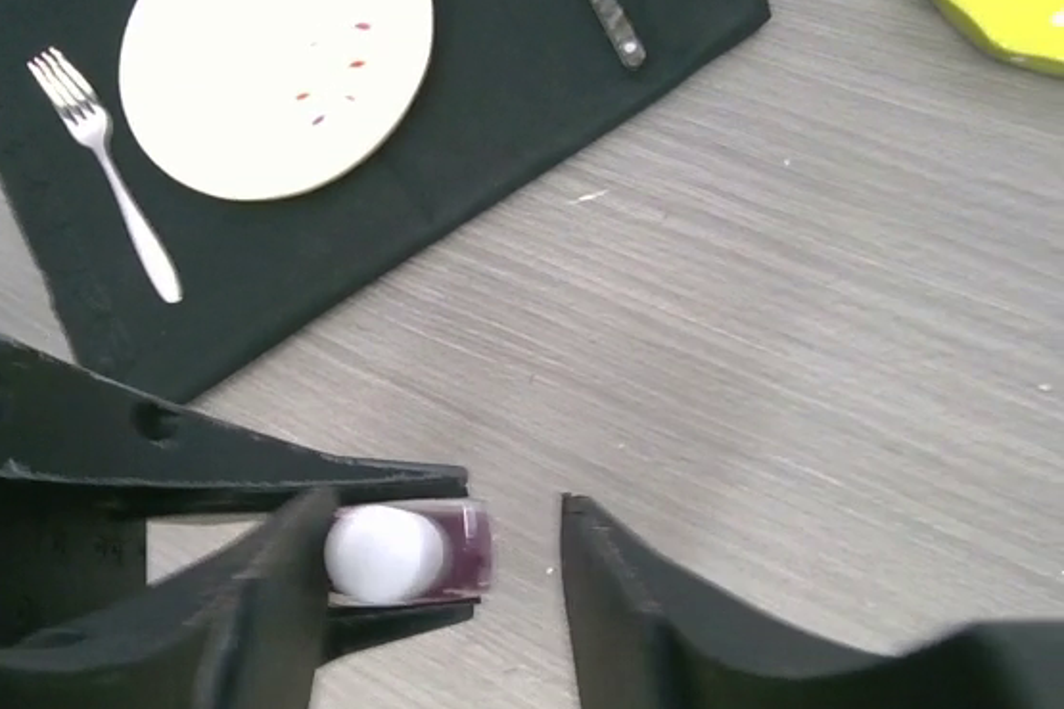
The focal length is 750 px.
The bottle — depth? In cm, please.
roughly 12.0 centimetres

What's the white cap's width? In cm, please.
roughly 2.0 centimetres

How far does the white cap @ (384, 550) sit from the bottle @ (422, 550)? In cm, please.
roughly 0.6 centimetres

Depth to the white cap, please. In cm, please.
roughly 11.9 centimetres

